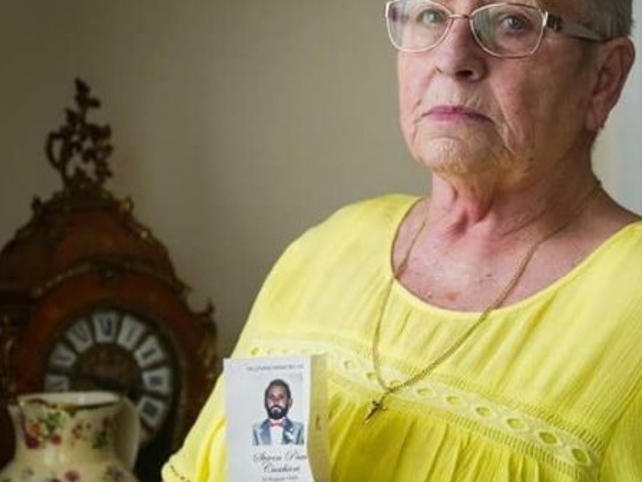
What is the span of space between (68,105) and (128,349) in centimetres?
55

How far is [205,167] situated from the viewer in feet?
8.66

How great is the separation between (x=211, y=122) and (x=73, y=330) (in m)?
0.52

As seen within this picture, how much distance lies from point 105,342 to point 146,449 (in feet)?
0.60

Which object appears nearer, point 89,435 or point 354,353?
point 354,353

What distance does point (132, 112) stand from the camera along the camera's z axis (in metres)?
2.63

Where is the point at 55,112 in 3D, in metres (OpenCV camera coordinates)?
(-0.48, -0.23, 2.63)

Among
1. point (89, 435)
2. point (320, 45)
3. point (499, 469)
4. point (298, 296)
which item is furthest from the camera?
point (320, 45)

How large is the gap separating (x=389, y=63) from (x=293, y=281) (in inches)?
42.9

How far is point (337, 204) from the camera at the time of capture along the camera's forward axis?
2648mm

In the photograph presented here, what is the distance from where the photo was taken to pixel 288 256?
1.65 meters

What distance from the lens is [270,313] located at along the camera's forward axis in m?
1.60

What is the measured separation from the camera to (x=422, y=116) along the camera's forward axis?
142cm

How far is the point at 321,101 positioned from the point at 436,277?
118 cm

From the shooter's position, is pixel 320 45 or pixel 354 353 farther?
pixel 320 45

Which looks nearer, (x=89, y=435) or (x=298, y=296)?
(x=298, y=296)

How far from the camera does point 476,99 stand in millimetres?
1390

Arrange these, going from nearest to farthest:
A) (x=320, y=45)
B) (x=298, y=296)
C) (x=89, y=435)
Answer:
(x=298, y=296) → (x=89, y=435) → (x=320, y=45)

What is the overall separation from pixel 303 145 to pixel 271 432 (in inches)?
54.0

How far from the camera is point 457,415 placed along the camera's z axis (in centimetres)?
136

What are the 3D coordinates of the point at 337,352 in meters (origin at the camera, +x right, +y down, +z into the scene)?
(0.02, 0.11, 1.48)

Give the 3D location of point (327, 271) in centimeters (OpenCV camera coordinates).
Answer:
(1, 3, 159)

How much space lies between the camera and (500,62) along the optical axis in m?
1.39
